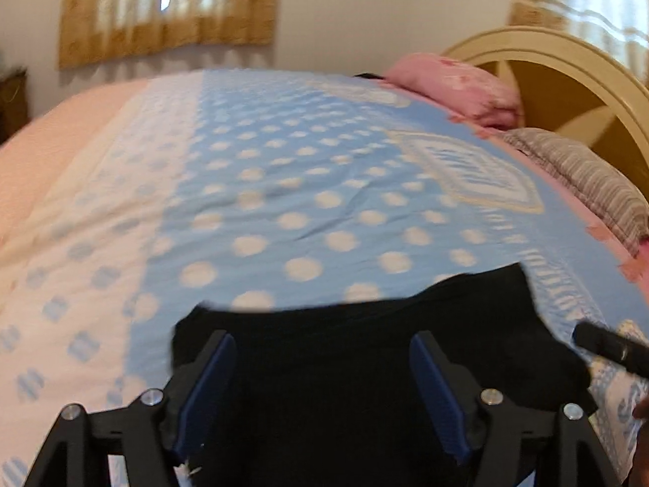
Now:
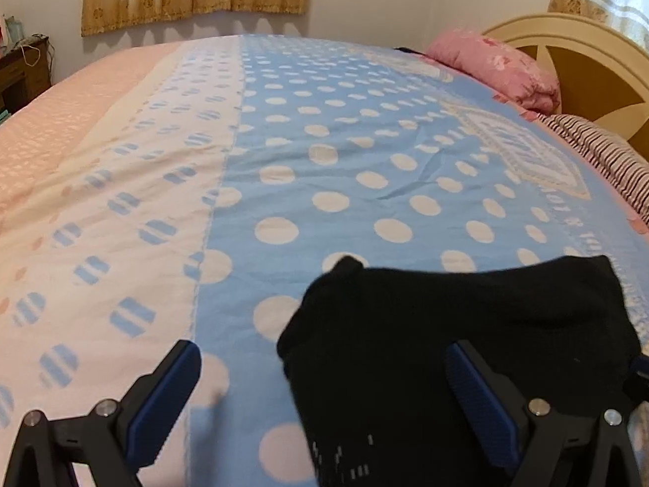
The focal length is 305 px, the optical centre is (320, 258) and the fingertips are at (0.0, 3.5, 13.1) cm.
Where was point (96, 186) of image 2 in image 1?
[59, 236]
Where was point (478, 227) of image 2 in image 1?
[394, 257]
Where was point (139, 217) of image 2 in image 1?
[92, 263]
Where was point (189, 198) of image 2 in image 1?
[132, 247]
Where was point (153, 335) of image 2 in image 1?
[98, 361]
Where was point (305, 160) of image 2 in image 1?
[235, 206]
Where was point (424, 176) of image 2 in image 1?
[347, 211]
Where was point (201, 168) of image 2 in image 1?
[144, 219]
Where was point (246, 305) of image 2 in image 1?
[166, 338]
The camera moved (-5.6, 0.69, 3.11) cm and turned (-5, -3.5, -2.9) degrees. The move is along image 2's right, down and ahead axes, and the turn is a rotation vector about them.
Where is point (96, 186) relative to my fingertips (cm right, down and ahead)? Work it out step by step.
Same point in image 1: (59, 236)
Lens distortion: too large to triangulate
Depth by eye ~ 22.0 cm
Right of the camera ~ -20.6 cm
Down from the camera ~ -6.7 cm
From the fingertips = (right, down, depth) - fingertips = (-20.6, -6.7, 22.0) - (0.0, 3.5, 13.1) = (-20.6, -10.2, 8.9) cm
Would the fingertips close on that exact spot? no
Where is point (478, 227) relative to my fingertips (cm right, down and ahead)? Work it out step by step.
Same point in image 1: (394, 257)
Lens distortion: too large to triangulate
Depth by eye ~ 25.3 cm
Right of the camera ~ 14.6 cm
Down from the camera ~ -2.9 cm
From the fingertips = (right, down, depth) - fingertips = (14.6, -2.9, 25.3) - (0.0, 3.5, 13.1) = (14.6, -6.4, 12.2) cm
Would the fingertips close on that exact spot? no
